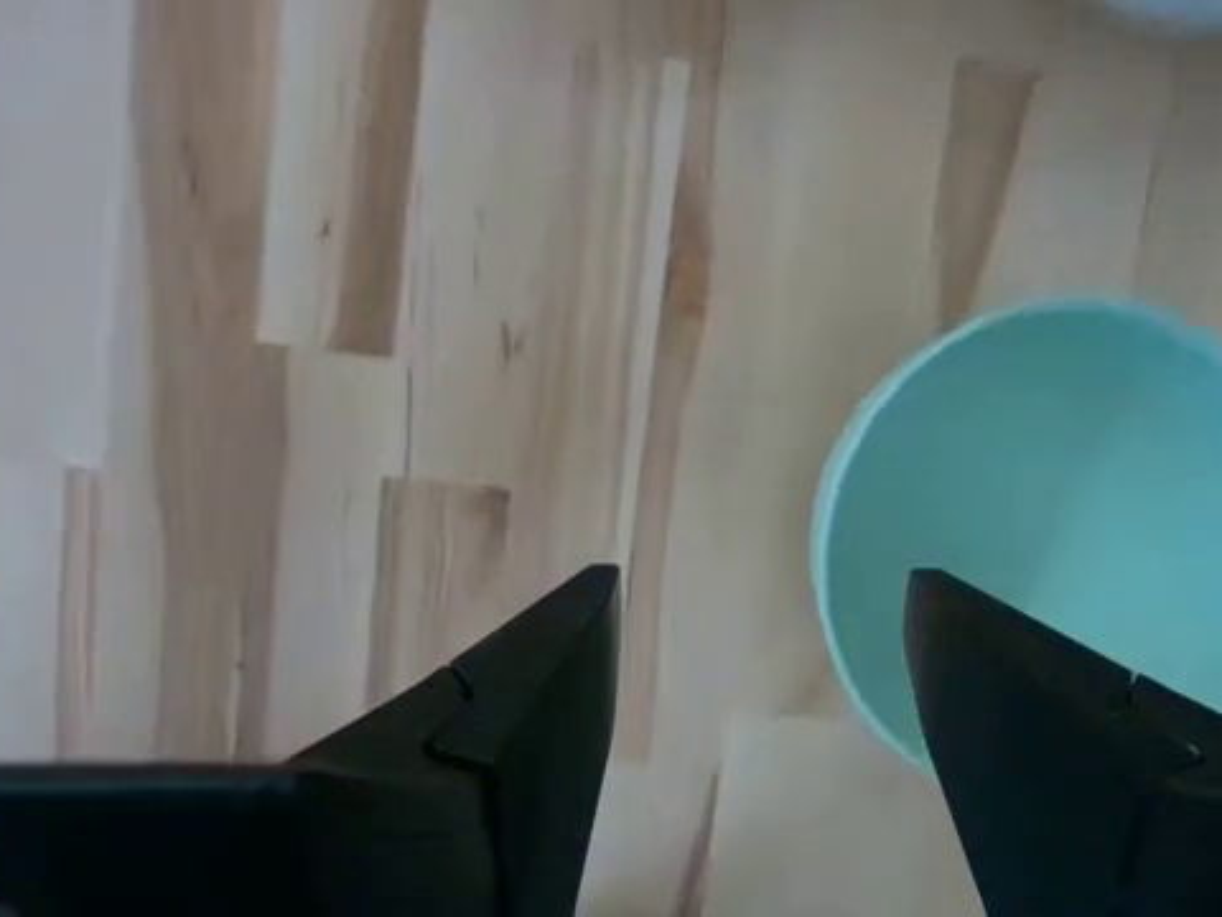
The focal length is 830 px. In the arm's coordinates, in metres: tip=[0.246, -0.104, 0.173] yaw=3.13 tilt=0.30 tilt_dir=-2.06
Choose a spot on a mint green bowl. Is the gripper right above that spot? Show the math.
Mint green bowl: at (1062, 457)
Spot straight below the gripper: (660, 473)
Offset right in the image ≈ 0.147 m
Offset up in the image ≈ 0.006 m
Image right, in the arm's axes = (cos(yaw), sin(yaw)) = (cos(3.13), sin(3.13)) = (-1.000, 0.012)
Image up, in the arm's axes = (-sin(yaw), cos(yaw)) = (-0.012, -1.000)
Move = offset right × image right + offset up × image up = 0.147 × (-1.000, 0.012) + 0.006 × (-0.012, -1.000) = (-0.147, -0.004) m
Goal = tip + move = (0.246, -0.104) + (-0.147, -0.004) = (0.099, -0.108) m
Length of the move = √((-0.147)² + (-0.004)²) = 0.147 m
Lined up (within 0.02 m)? 0.147 ≥ 0.02, so no
